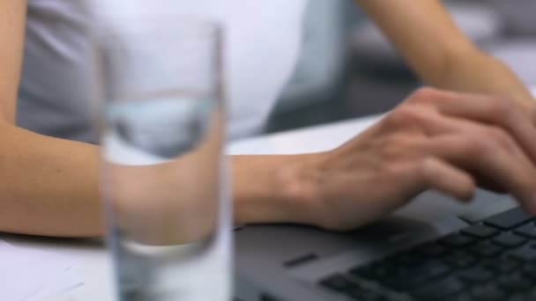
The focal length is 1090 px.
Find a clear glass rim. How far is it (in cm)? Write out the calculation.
Position in the image: (159, 25)
Edge pixels: (90, 27), (220, 24)
Size in pixels = sqrt((220 - 90)**2 + (27 - 24)**2) = 130 px
Physical size ~ 6.2 cm
Distance from the camera = focal length * physical size / size in pixels = 1090 * 6.2 / 130 = 52.0 cm
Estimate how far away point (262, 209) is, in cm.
66.1
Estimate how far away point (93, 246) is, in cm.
68.0
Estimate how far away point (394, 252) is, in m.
0.587
